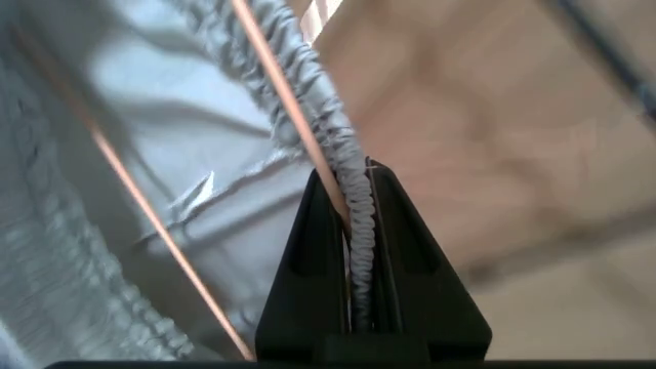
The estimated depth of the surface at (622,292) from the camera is 81.8 centimeters.
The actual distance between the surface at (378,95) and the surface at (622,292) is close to 78.4 centimeters.
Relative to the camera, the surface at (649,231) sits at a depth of 68.9 centimeters.
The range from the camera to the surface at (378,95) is 77.7 centimeters.
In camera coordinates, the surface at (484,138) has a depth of 72.4 centimeters.
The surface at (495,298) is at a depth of 102.8 centimeters.
